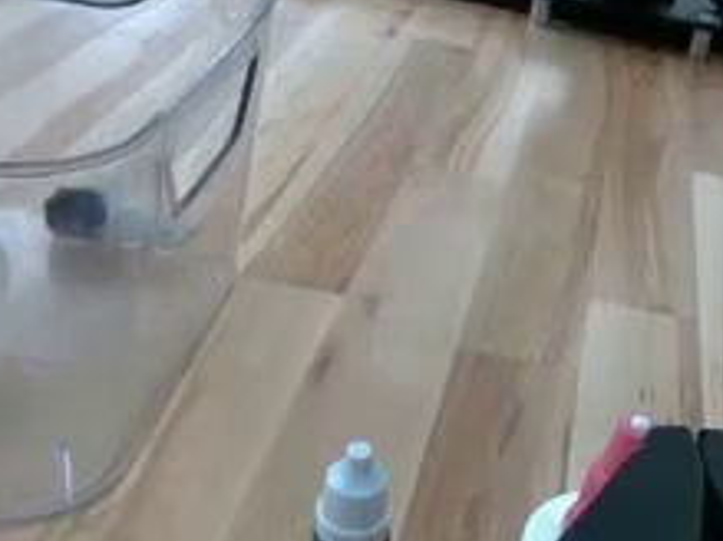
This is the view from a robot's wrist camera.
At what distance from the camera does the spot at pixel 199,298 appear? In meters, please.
0.392m
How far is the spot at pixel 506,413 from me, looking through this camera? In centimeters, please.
34.9cm
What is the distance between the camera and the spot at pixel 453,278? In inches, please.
16.6in
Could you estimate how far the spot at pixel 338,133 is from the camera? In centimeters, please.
52.3cm
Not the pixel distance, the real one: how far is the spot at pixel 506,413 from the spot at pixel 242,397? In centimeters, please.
8.3cm
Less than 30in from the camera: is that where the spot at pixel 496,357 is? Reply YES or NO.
YES
